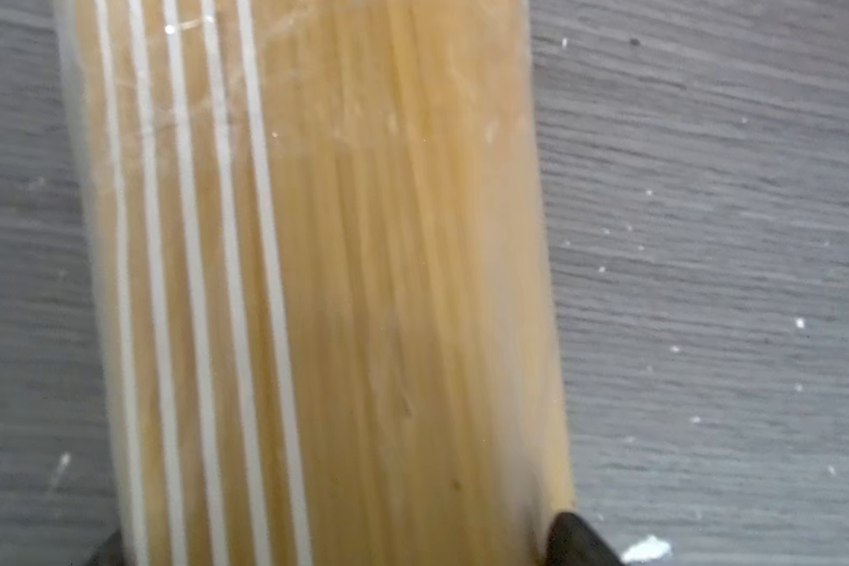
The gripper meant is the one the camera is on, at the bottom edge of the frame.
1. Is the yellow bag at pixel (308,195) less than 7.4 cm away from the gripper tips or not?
yes
